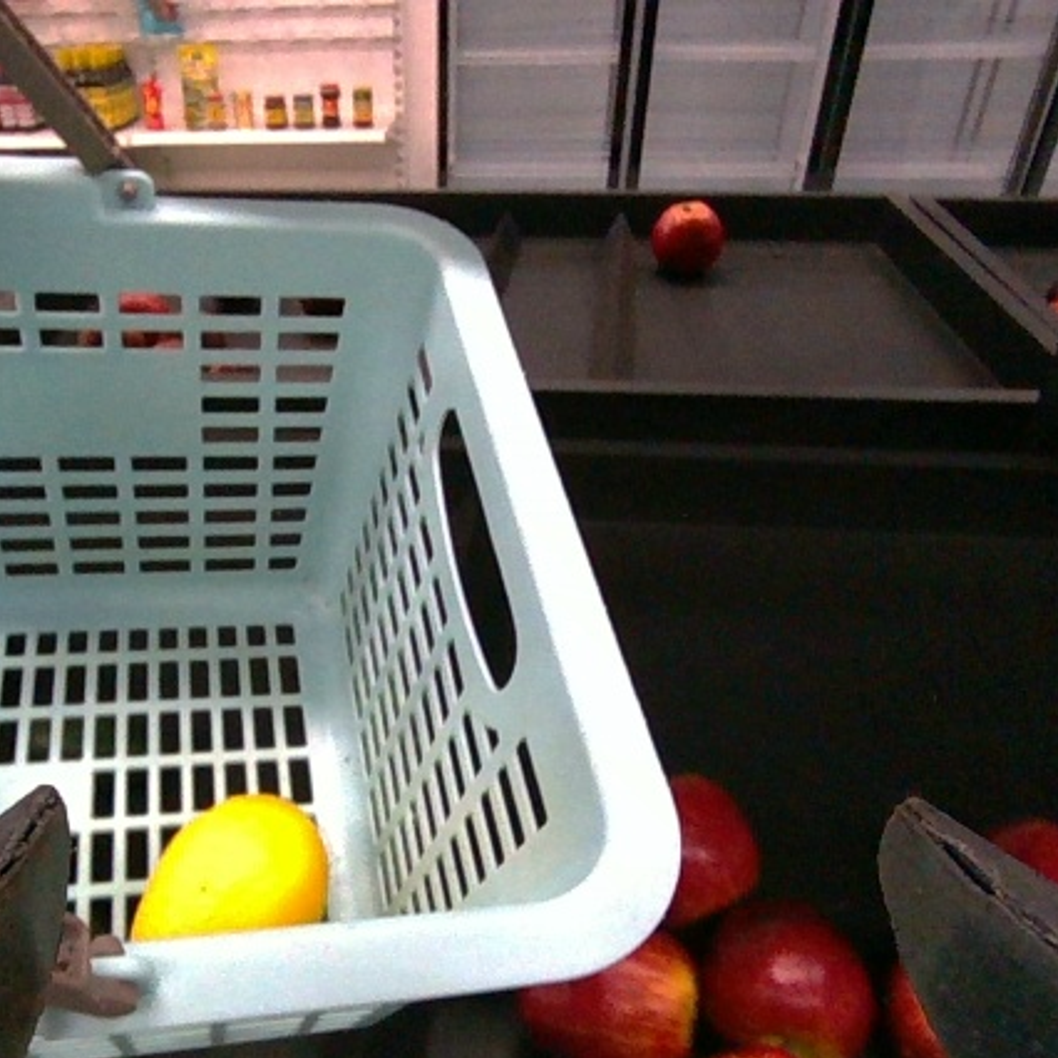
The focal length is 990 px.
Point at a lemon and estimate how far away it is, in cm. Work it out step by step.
Pixel: (247, 863)
Endpoints: (153, 872), (326, 854)
Span in the image = √((326 − 153)² + (872 − 854)²) = 174 px
Physical span ≈ 6.1 cm
Depth = focal length × physical span ÷ span in the image = 990 × 6.1 ÷ 174 = 34.7 cm
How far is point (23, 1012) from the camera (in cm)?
8.7
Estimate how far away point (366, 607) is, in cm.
42.1
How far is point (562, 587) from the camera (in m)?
0.262
